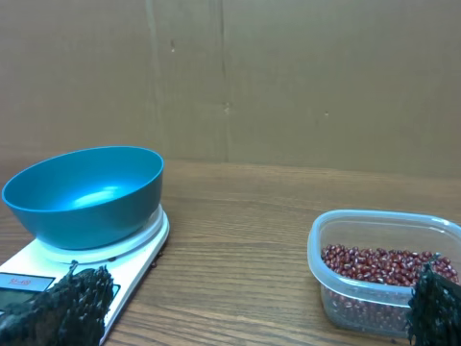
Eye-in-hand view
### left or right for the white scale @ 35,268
left

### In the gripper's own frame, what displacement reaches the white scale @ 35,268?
left: 24.8 centimetres, then down: 16.2 centimetres, then forward: 18.6 centimetres

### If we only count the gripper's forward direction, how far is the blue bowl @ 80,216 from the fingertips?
about 18.0 centimetres

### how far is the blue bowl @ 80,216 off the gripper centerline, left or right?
left: 17.8 centimetres

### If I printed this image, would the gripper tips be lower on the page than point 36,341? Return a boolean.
false

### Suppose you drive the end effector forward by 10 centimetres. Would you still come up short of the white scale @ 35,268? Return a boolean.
true

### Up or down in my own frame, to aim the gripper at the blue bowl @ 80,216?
down

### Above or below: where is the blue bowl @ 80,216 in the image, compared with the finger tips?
above

